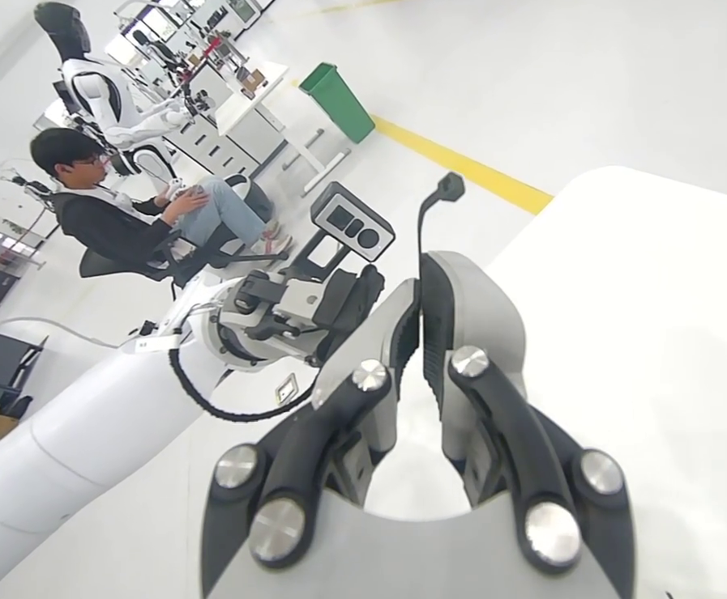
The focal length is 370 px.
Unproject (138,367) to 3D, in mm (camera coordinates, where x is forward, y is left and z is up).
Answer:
(314, 169, -50)

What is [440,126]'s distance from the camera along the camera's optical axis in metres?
1.951

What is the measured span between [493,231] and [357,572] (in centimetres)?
141.5

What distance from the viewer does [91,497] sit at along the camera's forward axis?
1.086 feet

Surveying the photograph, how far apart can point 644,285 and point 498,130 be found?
5.176 feet

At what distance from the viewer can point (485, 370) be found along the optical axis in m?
0.082

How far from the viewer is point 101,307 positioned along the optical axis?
13.652 ft

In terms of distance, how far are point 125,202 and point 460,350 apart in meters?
2.353

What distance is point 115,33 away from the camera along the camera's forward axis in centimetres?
553.5

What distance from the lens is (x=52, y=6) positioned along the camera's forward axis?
1.974 meters

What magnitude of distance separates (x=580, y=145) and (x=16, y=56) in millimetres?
7275

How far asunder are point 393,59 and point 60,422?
11.084ft

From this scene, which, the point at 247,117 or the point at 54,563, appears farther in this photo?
the point at 247,117

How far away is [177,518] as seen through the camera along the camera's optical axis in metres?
1.833

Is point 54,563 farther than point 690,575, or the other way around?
point 54,563

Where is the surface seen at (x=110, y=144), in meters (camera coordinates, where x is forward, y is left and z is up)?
(2.288, 1.428, 0.912)

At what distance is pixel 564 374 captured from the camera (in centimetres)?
33.8

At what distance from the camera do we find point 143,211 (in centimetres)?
224.8

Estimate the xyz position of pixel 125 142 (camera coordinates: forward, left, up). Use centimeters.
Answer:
(224.4, 132.7, 91.4)

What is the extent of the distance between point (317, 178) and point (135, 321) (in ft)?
6.743

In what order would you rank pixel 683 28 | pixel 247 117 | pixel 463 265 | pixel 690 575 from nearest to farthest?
pixel 463 265 → pixel 690 575 → pixel 683 28 → pixel 247 117

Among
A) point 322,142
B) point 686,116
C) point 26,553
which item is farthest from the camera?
point 322,142

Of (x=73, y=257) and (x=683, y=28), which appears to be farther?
(x=73, y=257)
